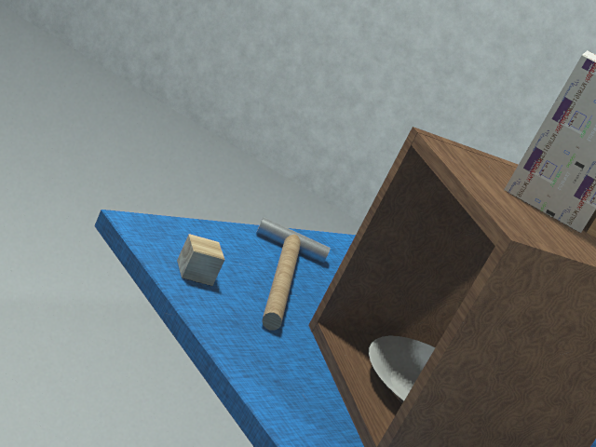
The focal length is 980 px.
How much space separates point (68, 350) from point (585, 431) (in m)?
1.64

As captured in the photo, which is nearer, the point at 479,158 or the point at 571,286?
the point at 571,286

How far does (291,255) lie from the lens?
4.526 feet

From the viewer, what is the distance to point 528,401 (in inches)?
41.62

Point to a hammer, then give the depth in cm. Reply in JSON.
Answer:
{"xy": [286, 266], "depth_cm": 134.0}

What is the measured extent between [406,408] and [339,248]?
55.0 centimetres

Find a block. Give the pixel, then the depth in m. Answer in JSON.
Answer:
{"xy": [200, 260], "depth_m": 1.229}

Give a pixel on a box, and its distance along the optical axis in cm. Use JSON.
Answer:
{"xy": [585, 141], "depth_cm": 105.1}

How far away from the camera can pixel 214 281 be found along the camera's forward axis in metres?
1.25

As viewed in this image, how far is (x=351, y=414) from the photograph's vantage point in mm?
1121

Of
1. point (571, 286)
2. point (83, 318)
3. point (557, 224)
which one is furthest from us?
point (83, 318)

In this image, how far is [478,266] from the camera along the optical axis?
1.28 m

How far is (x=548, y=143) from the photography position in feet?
3.49

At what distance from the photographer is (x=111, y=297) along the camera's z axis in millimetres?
2778

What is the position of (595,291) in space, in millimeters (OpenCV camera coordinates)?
(305, 70, 1003)

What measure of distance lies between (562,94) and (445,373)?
324mm

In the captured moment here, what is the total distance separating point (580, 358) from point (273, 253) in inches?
20.35

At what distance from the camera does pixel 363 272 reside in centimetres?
123.5

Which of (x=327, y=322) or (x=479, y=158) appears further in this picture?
(x=327, y=322)

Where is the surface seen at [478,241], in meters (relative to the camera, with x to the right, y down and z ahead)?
(0.232, 0.023, 1.257)
